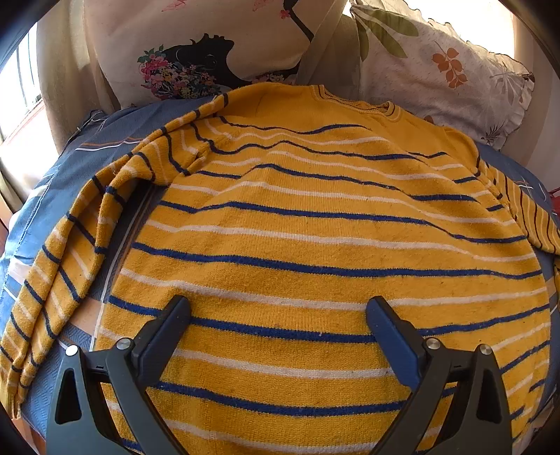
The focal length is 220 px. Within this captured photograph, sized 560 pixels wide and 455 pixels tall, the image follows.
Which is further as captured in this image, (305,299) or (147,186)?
(147,186)

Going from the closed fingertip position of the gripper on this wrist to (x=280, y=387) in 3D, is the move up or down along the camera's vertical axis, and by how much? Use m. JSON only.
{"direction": "down", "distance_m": 0.038}

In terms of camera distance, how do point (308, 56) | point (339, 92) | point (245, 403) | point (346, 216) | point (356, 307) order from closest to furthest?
point (245, 403) < point (356, 307) < point (346, 216) < point (308, 56) < point (339, 92)

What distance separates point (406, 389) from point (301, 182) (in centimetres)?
15.5

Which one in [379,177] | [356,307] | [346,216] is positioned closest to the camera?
[356,307]

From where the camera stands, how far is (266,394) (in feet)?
0.266

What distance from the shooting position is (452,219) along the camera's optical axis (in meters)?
0.146

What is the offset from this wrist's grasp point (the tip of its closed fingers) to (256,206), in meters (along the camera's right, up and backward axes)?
(-0.014, 0.054, -0.011)

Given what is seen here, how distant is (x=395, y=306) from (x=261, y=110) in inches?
10.23

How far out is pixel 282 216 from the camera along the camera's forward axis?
14.0 cm

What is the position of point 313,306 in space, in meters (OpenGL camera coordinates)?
(0.018, -0.037, -0.107)

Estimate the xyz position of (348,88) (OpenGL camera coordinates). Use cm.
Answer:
(12.9, 27.1, -31.4)

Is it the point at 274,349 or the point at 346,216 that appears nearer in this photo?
the point at 274,349

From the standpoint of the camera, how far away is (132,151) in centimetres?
15.3

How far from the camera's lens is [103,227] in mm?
112

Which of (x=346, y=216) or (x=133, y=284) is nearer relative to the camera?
(x=133, y=284)

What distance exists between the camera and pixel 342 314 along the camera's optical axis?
0.338 ft

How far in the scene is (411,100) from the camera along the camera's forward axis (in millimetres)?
277

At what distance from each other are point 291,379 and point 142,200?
0.590 feet

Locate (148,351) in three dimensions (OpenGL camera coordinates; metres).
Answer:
(-0.051, -0.045, -0.063)

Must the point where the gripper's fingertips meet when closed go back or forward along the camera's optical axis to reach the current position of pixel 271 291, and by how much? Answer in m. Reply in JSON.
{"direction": "back", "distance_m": 0.019}

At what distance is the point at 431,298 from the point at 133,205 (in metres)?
0.238

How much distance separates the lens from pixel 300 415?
0.074m

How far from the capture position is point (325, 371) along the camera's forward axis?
0.087 meters

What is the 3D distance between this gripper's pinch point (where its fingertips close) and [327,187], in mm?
84

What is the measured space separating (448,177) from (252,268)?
0.217 m

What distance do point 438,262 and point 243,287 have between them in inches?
5.08
